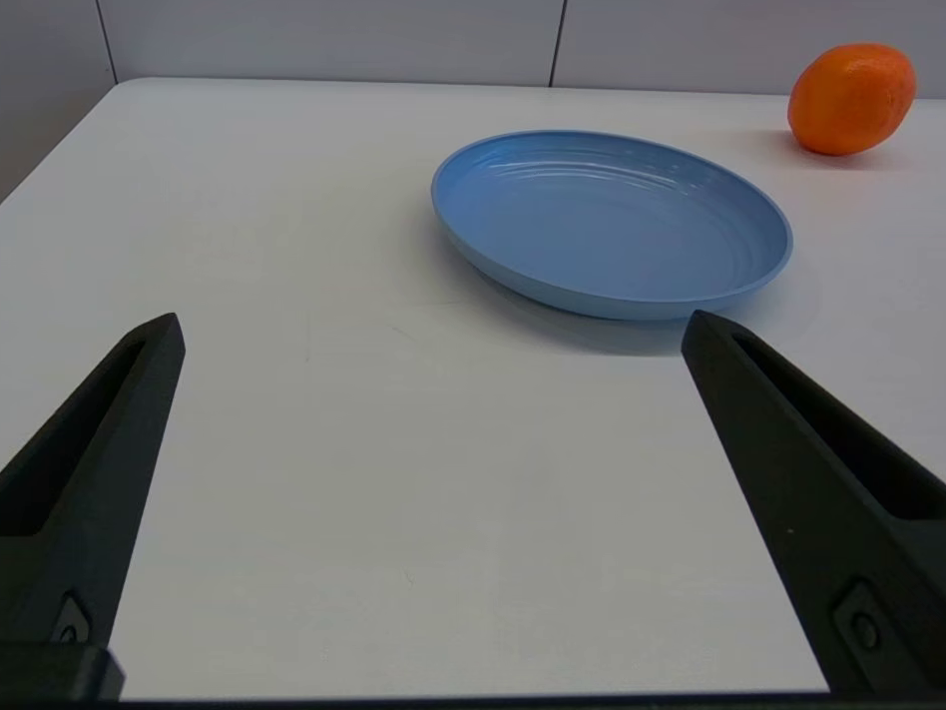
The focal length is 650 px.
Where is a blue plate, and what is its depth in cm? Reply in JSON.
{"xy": [613, 224], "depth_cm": 39.7}
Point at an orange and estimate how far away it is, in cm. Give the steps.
Location: (851, 99)
Opposite edges: (852, 43), (852, 154)
Apparent span = 154 - 43 = 111 px
Real span ~ 7.6 cm
Depth = focal length * real span / apparent span = 650 * 7.6 / 111 = 44.5 cm
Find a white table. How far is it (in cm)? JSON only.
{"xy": [304, 470], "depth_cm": 25.5}
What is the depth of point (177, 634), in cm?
20.5
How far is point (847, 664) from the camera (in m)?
0.08
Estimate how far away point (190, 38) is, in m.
0.57
